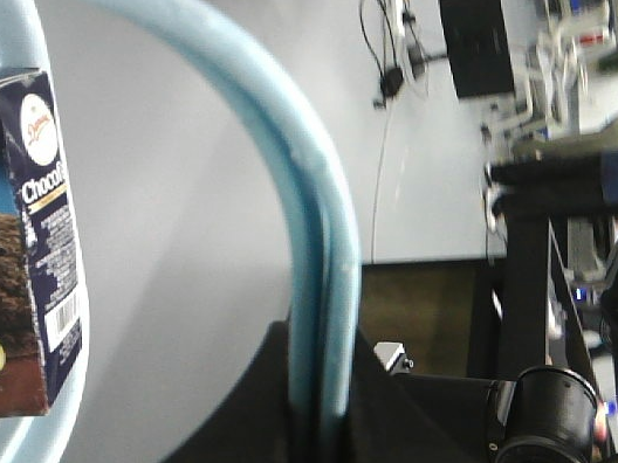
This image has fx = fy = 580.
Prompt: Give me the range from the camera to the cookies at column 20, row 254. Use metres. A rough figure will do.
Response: 0.2 meters

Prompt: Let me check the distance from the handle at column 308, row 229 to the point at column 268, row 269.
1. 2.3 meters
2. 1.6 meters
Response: 2.

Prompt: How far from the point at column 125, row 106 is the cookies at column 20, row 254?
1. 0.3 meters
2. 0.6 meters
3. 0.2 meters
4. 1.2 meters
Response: 4.

